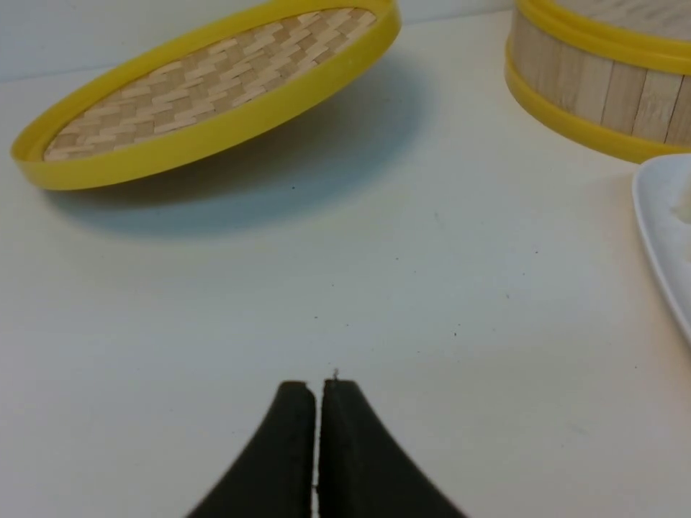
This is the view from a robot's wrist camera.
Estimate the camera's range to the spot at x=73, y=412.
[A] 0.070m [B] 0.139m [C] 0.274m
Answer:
[C]
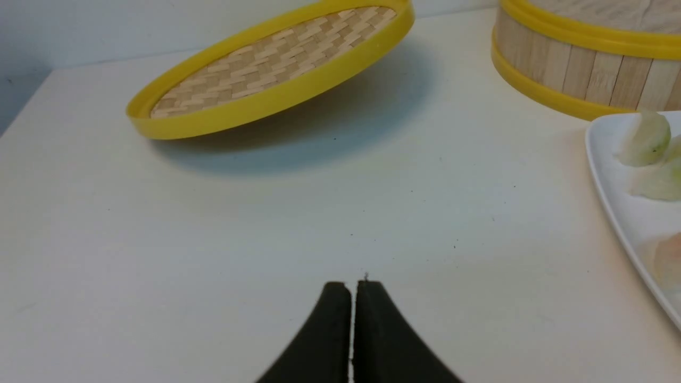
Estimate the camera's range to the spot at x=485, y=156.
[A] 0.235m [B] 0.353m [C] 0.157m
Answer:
[B]
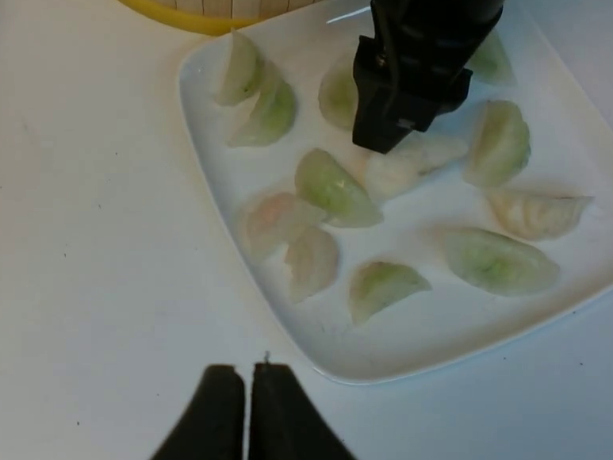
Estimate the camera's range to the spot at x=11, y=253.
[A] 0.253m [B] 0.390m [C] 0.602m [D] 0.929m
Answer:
[B]
